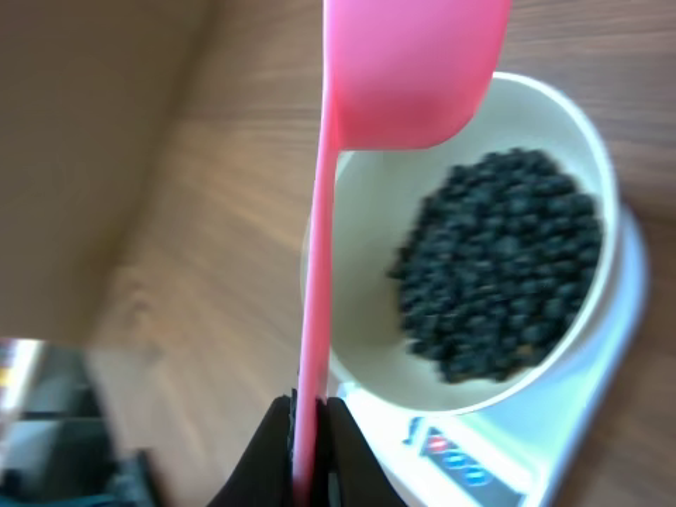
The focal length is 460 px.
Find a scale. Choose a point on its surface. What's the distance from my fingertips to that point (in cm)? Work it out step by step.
Where the fingertips would meet: at (309, 420), depth: about 9.5 cm
Scale: at (486, 458), depth: about 25.5 cm
Forward = object depth - fingertip depth = 25.5 - 9.5 = 16.0 cm
Right of the fingertips: about 9.9 cm
Down from the fingertips: about 8.1 cm
Distance = sqrt(forward^2 + right^2 + down^2) = sqrt(16.0^2 + 9.9^2 + 8.1^2) = 20.5 cm
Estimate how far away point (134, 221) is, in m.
0.902
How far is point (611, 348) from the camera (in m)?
0.222
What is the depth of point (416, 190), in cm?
29.7
